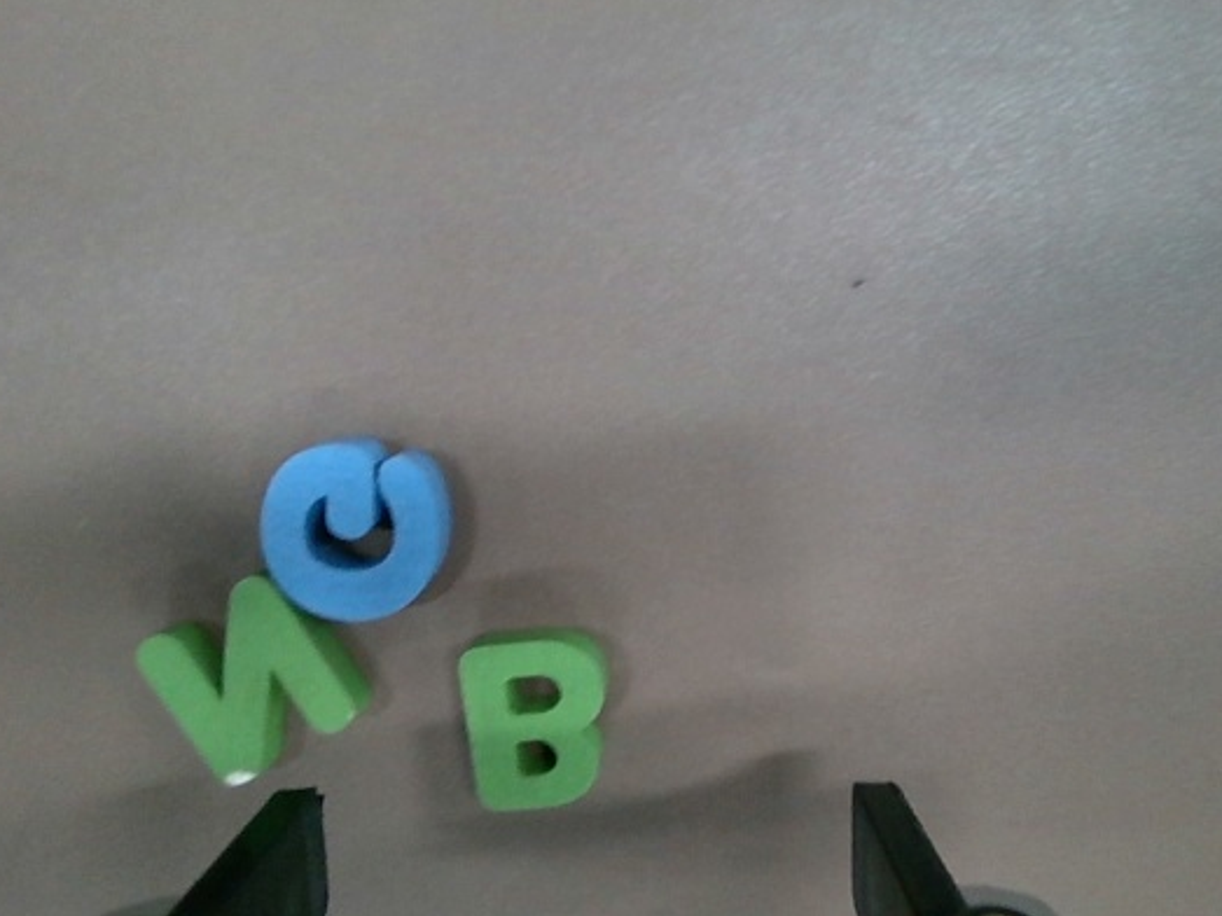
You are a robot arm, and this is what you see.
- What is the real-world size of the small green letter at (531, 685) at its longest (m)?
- 0.033 m
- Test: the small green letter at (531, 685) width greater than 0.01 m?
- yes
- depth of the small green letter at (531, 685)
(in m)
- 0.166 m
